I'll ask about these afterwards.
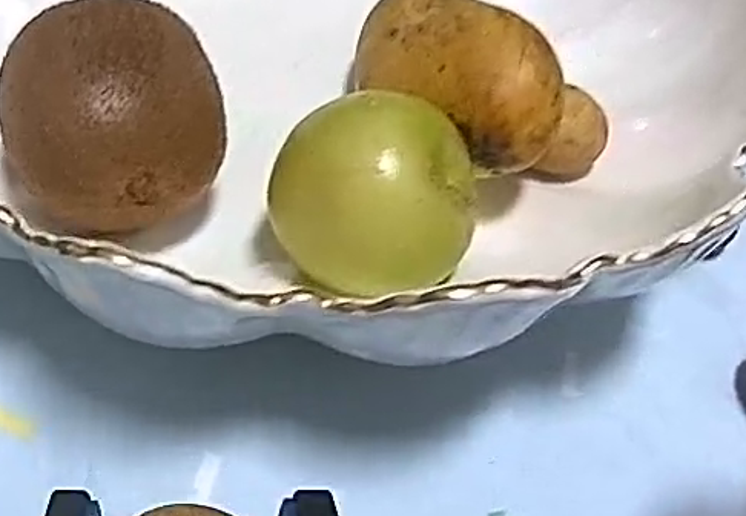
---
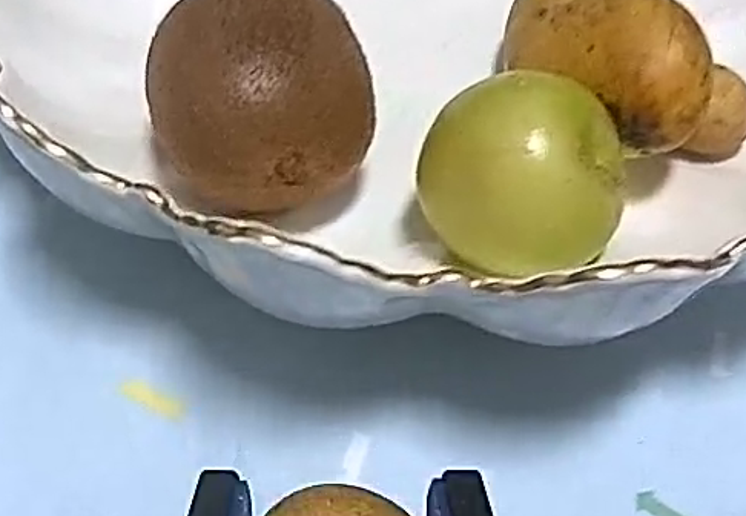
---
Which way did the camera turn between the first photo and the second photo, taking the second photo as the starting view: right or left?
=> right
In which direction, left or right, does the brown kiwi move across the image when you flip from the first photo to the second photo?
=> right
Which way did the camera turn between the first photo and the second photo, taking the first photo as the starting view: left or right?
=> left
